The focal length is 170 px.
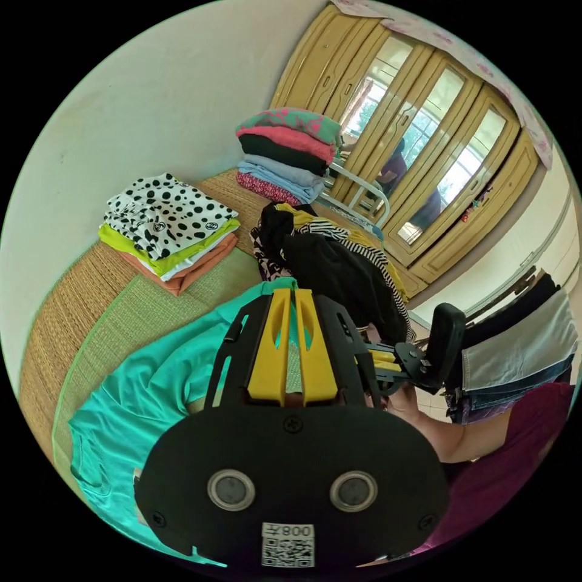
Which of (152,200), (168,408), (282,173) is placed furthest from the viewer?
(282,173)

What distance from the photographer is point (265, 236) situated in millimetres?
447

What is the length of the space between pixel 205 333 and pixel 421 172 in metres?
1.435

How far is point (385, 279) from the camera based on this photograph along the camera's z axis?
0.432m

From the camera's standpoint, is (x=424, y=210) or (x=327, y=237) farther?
(x=424, y=210)

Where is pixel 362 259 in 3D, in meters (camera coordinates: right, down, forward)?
(0.184, -0.096, 0.426)

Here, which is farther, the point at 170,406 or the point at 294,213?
the point at 294,213

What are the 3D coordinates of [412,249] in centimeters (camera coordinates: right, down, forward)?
(94.8, -36.8, 112.6)

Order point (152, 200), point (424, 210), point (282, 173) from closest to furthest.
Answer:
1. point (152, 200)
2. point (282, 173)
3. point (424, 210)

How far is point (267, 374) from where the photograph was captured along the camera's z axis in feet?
0.222

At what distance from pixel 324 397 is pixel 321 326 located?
3.9 cm

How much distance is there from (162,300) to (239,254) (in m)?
0.271

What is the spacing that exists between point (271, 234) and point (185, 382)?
1.345 feet

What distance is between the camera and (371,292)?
0.396m

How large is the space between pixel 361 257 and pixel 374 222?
2.585ft

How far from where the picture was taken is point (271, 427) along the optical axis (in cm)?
4.6

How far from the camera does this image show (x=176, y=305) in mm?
368

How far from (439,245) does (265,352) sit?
150.9 centimetres

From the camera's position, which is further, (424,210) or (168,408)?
(424,210)

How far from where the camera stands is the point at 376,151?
775 mm

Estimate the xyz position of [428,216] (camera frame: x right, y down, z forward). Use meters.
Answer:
(0.997, -0.587, 0.934)

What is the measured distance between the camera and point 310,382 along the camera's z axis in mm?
65

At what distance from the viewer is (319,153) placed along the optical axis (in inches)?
22.86
